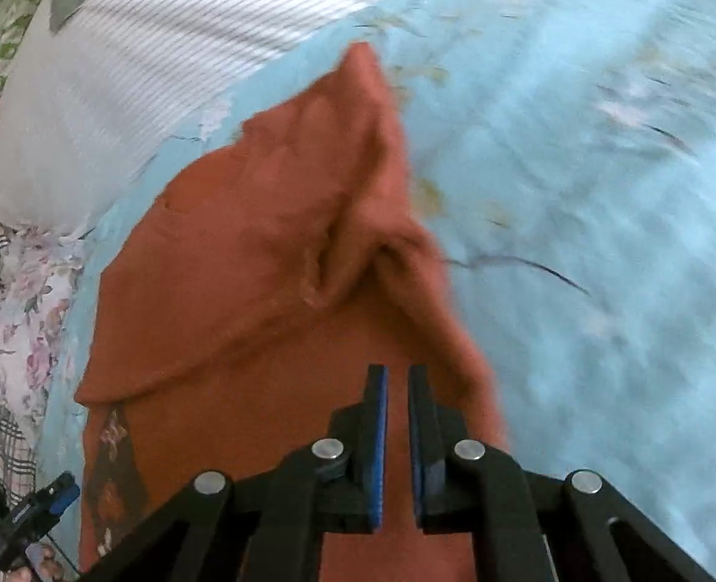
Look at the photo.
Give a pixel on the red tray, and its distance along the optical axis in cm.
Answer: I don't see any red tray in this image.
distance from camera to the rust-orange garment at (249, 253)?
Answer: The depth is 30.4cm.
